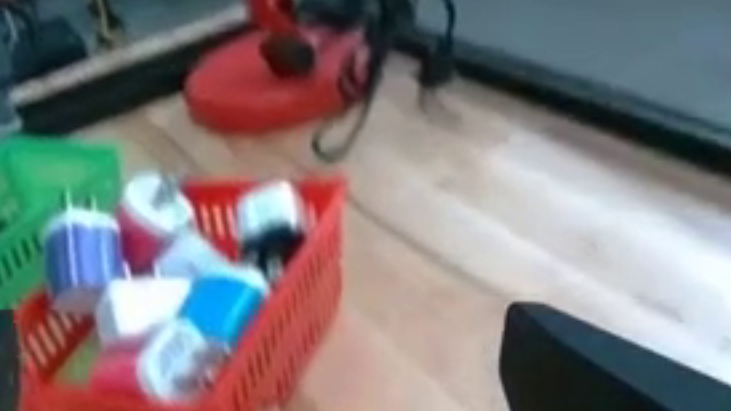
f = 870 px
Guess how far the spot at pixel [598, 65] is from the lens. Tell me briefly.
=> About 2628 millimeters from the camera.
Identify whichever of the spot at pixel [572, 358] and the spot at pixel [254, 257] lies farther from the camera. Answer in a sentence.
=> My answer is the spot at pixel [254, 257].
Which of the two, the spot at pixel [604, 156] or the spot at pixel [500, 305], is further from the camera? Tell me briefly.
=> The spot at pixel [604, 156], by depth.
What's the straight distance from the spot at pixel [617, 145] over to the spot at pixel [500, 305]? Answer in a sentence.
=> They're about 151 millimeters apart.
